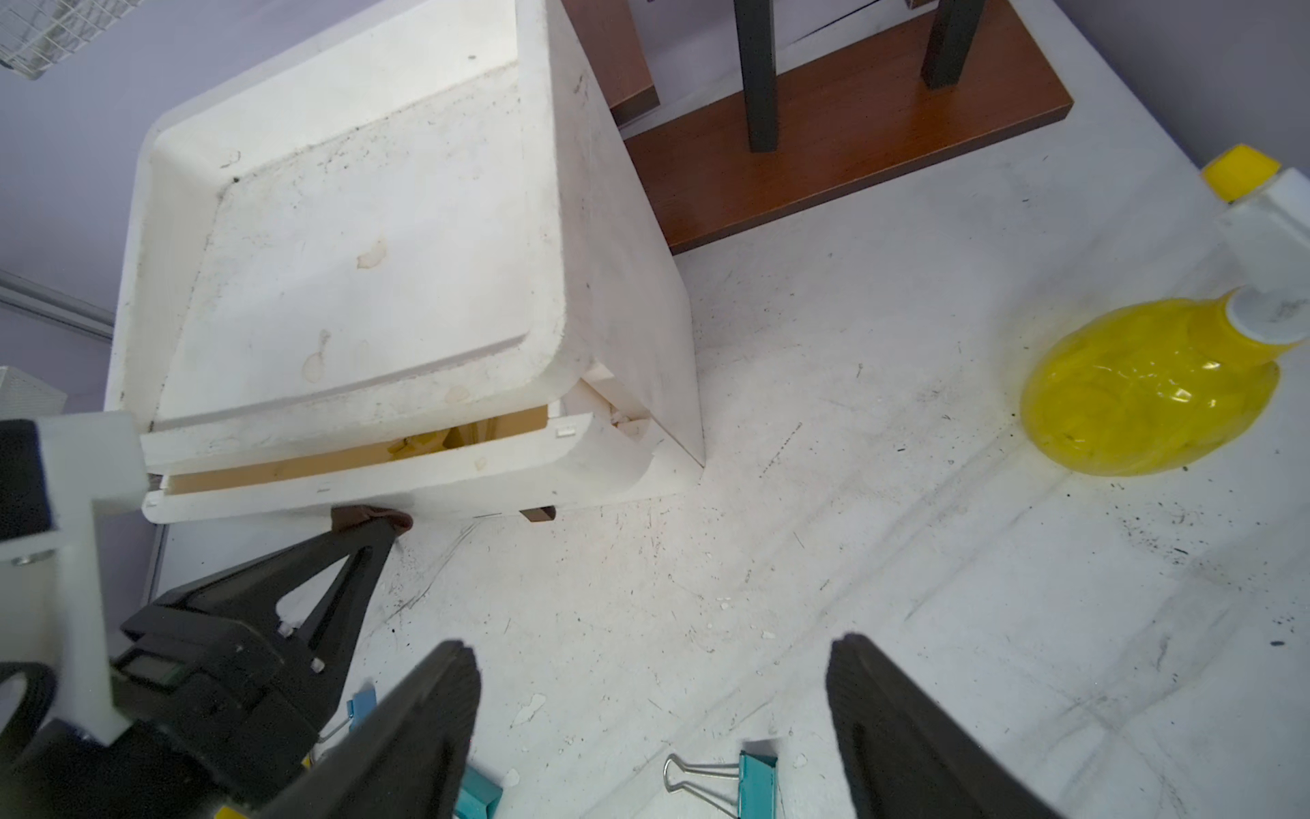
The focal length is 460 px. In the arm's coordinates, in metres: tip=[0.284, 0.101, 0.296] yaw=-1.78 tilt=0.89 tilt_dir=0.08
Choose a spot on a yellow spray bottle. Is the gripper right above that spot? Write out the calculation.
Yellow spray bottle: pixel (1149, 398)
Spot straight below the gripper: (773, 614)
Offset right in the picture ≈ 0.208 m
Offset up in the picture ≈ 0.102 m
Picture right, in the arm's axes = (cos(yaw), sin(yaw)) = (cos(-1.78), sin(-1.78)) = (-0.208, -0.978)
Picture up, in the arm's axes = (-sin(yaw), cos(yaw)) = (0.978, -0.208)
Move = offset right × picture right + offset up × picture up = 0.208 × (-0.208, -0.978) + 0.102 × (0.978, -0.208) = (0.056, -0.225) m
New position = tip + move = (0.284, 0.101) + (0.056, -0.225) = (0.340, -0.124) m
Distance to move = √(0.056² + (-0.225)²) = 0.232 m
Lined up (within 0.02 m)? 0.232 ≥ 0.02, so no
